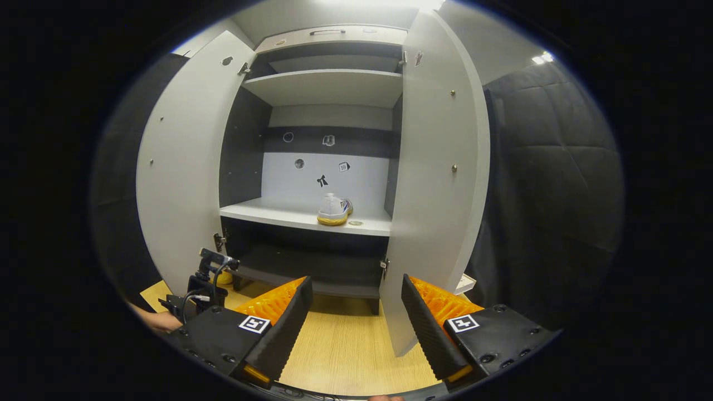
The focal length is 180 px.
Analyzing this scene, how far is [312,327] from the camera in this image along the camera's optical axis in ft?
1.195

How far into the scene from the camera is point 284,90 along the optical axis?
0.440 m

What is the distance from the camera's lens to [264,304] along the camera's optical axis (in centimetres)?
8.6

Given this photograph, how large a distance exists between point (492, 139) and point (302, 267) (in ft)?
3.960

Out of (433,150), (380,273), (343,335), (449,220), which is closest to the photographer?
(449,220)

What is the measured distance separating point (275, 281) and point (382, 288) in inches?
10.98

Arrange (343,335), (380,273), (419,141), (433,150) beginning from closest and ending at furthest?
(433,150) < (419,141) < (343,335) < (380,273)

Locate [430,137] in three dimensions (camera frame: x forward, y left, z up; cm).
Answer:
(21.0, -9.8, 10.2)

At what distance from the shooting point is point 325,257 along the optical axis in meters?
0.573

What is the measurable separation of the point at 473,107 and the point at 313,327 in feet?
1.918

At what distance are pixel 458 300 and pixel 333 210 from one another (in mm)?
329

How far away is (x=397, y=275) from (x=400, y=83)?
548 millimetres

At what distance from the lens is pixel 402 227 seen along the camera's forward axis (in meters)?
0.312

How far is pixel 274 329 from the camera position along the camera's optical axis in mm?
61

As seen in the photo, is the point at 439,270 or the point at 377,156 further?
the point at 377,156

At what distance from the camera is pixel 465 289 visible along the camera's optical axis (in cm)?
51.0

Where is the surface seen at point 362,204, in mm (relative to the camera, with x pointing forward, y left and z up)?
(668, -17, 3)

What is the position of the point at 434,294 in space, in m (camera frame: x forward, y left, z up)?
(0.104, -0.055, -0.073)

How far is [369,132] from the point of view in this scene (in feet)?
2.022

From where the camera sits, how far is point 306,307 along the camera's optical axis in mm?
112

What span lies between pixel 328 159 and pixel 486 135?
0.577m

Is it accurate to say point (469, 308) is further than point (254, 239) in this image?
No
